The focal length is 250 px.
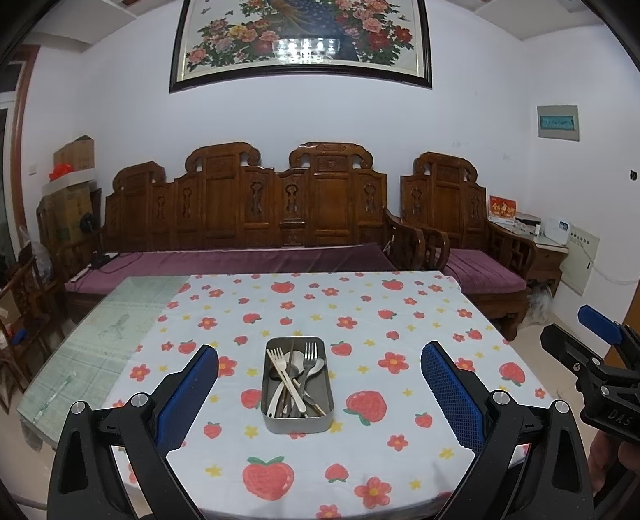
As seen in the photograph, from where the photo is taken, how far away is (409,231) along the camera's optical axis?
113.4 centimetres

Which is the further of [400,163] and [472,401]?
[400,163]

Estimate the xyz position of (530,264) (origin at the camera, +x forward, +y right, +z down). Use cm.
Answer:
(110.1, 123.3, 0.3)

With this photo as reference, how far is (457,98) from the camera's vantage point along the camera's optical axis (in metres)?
1.359

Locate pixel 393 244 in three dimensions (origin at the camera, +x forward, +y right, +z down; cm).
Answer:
(137.9, 40.9, -9.1)

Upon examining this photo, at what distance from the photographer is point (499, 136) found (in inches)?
56.69

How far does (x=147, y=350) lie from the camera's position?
51.2 cm

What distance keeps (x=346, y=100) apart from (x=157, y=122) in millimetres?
1324

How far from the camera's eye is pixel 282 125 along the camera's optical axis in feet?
4.699

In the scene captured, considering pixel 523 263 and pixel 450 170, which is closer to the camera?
pixel 523 263

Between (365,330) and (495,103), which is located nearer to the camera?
(365,330)

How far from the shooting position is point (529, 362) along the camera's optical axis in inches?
40.72

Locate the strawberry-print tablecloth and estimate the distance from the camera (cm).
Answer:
[362,324], 65.9 cm

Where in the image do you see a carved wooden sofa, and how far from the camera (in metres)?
(255, 225), 1.536 metres

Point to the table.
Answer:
(95, 344)

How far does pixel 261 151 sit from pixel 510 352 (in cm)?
161.9

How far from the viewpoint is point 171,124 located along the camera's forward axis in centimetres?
135.9

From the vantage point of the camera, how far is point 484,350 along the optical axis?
1.739ft

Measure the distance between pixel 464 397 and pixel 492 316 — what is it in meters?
1.423

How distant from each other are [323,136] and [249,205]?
2.113ft

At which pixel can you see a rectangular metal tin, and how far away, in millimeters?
(298, 423), 344 millimeters
